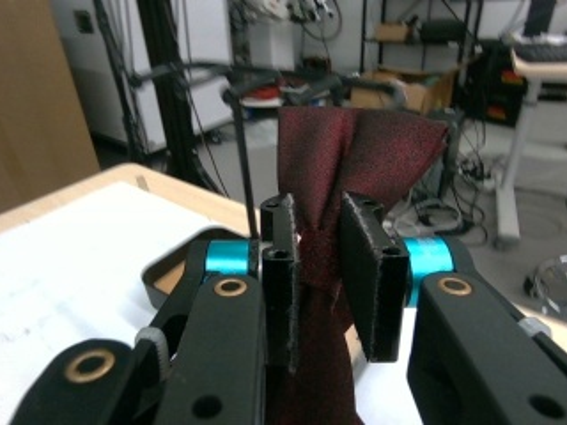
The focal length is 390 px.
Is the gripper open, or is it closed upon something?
The gripper is closed upon a piece of fabric.
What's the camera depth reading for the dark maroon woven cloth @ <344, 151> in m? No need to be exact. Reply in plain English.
The depth at the dark maroon woven cloth @ <344, 151> is 0.12 meters.
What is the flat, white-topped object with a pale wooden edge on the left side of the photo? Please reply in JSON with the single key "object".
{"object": "table"}
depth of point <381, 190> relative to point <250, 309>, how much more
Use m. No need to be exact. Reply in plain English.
Point <381, 190> is farther from the camera than point <250, 309> by 0.05 meters.
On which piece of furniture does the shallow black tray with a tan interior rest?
On the white table
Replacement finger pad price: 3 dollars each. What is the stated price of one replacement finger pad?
3 dollars
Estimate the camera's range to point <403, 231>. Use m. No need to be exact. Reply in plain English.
The depth at point <403, 231> is 1.52 meters.
